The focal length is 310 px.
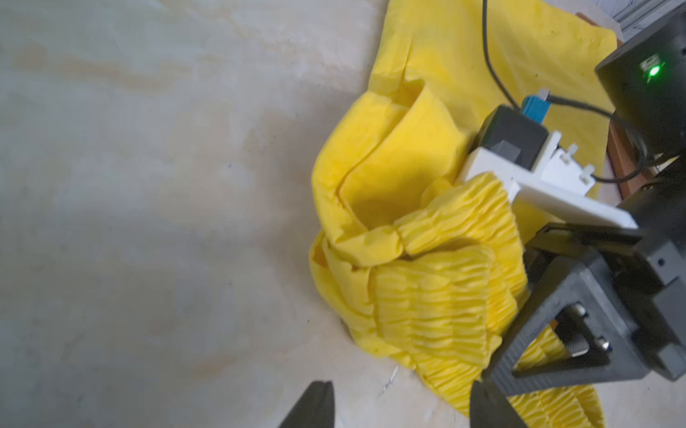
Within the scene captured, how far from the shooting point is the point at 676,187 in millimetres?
137

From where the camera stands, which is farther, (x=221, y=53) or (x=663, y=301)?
(x=221, y=53)

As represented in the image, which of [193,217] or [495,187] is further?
[193,217]

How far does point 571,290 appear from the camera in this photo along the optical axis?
5.42 inches

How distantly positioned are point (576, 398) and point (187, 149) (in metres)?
0.235

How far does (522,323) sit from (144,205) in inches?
7.20

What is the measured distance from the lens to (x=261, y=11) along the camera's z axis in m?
0.196

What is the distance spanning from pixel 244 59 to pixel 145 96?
5.4cm

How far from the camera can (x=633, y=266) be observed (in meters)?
0.124

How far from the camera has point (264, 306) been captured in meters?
0.158

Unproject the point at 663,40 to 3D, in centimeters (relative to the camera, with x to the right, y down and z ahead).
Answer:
(14.6, -7.4, 12.0)

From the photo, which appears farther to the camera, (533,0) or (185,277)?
(533,0)

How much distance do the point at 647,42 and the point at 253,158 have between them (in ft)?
0.653

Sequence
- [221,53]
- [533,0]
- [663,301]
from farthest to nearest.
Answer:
1. [533,0]
2. [221,53]
3. [663,301]

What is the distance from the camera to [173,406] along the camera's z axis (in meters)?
0.135

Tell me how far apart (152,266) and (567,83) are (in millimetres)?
456

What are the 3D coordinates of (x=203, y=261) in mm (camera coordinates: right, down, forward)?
(-61, 20, 152)

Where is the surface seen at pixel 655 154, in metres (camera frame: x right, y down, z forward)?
(0.171, -0.030, 0.146)

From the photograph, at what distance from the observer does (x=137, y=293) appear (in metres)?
0.139

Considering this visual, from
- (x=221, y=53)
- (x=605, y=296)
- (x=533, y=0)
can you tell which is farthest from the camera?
(x=533, y=0)

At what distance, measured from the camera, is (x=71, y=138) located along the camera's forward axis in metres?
0.143

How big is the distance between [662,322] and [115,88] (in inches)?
10.21

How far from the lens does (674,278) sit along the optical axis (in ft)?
0.369
